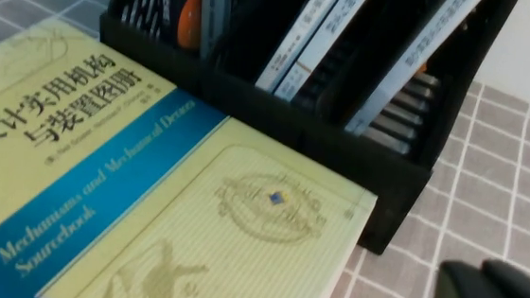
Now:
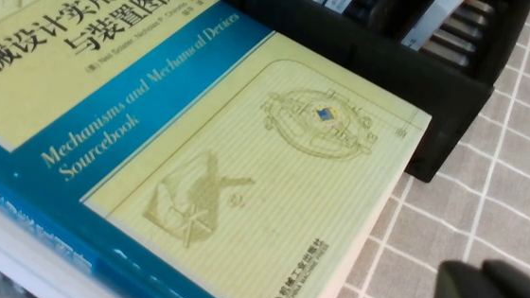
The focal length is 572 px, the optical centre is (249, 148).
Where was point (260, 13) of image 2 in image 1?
[215, 99]
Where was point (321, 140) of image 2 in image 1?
[272, 224]
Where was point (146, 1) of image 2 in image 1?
[105, 91]
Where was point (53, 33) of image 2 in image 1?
[13, 126]
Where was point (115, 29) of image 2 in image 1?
[75, 120]
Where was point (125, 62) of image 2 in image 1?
[83, 153]
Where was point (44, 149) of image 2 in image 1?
[2, 244]
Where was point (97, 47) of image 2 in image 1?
[56, 139]
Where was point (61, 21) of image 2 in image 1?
[21, 113]
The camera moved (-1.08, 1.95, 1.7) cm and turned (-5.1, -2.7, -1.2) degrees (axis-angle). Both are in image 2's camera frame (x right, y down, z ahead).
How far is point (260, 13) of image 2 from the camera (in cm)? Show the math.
Same point in image 1: (215, 99)
Lens distortion: small
Without the rotation = (215, 99) rotated by (5.1, 2.7, 1.2) degrees = (243, 47)
Disparity in y = 47 − 13 = 34 px
Pixels from centre = 47 − 148 = -101 px
Depth = (focal length × move down − pixels from centre × move ahead) / disparity = (572 × 1.95 − (-101) × 1.7) / 34 = (1115.4 − (-171.7)) / 34 = 1287.1 / 34 = 37.9 cm
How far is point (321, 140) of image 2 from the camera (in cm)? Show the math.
Same point in image 1: (272, 224)
Lens distortion: small
Without the rotation = (272, 224) rotated by (5.1, 2.7, 1.2) degrees = (298, 174)
Disparity in y = 174 − 140 = 34 px
Pixels from centre = 174 − 148 = 26 px
Depth = (focal length × move down − pixels from centre × move ahead) / disparity = (572 × 1.95 − 26 × 1.7) / 34 = (1115.4 − 44.2) / 34 = 1071.2 / 34 = 31.5 cm
